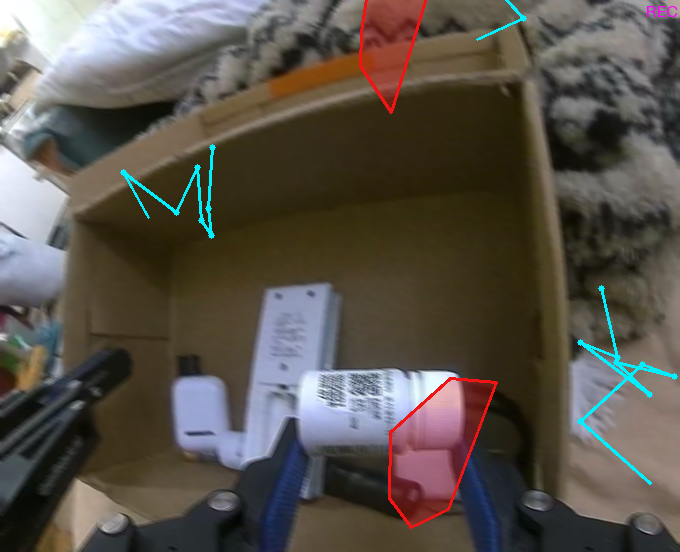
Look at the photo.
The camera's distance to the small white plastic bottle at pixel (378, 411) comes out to 10.0 centimeters.
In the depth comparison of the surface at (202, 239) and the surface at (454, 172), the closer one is the surface at (454, 172).
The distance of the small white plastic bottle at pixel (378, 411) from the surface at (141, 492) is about 17.0 centimeters.
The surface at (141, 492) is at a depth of 17.2 centimeters.
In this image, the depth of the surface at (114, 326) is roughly 22.1 centimeters.
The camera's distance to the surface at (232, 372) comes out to 23.3 centimeters.
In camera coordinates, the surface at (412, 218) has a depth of 20.2 centimeters.
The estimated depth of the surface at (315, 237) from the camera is 22.4 centimeters.
